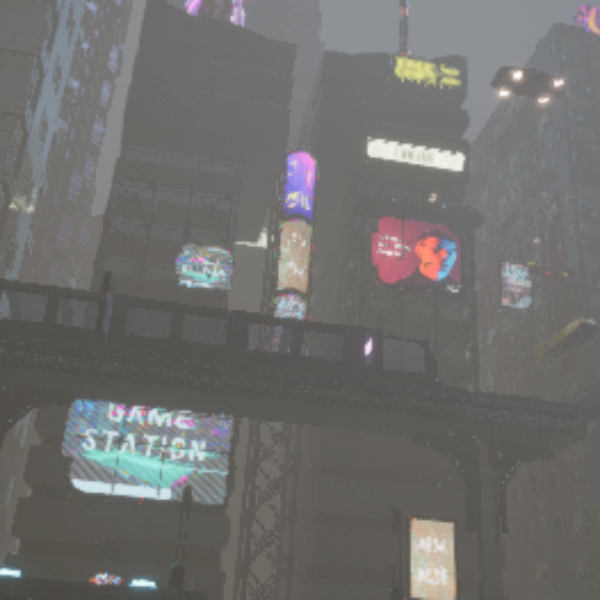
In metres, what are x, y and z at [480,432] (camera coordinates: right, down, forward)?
(9.61, 7.06, 39.05)

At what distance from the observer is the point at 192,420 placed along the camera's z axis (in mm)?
44041

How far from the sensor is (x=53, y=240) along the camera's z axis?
78501mm

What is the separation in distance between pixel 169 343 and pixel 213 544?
555 inches

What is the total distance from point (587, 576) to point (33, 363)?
3583 centimetres

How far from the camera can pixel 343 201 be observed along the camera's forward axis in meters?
57.5

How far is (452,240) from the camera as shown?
51139 millimetres

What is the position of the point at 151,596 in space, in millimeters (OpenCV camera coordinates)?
(-6347, 12662, 31080)

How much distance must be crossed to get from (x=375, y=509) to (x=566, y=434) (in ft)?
41.0

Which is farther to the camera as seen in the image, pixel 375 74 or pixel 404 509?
pixel 375 74

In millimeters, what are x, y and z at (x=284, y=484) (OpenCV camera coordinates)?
(-1083, 12305, 48595)

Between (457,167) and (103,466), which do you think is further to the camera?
(457,167)

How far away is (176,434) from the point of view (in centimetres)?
4353

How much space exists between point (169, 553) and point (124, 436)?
7246mm

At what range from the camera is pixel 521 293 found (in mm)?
62222

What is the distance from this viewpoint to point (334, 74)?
57.4m

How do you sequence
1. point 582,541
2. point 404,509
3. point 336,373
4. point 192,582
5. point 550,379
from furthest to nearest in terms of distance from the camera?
point 550,379
point 582,541
point 404,509
point 192,582
point 336,373

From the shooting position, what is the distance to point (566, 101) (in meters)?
59.7

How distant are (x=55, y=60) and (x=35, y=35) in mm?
4055

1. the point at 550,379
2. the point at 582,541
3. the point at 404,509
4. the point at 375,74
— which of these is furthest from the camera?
the point at 375,74

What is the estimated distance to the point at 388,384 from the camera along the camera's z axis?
36.8 m

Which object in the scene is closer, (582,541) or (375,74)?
(582,541)

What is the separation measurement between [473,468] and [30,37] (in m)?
48.3
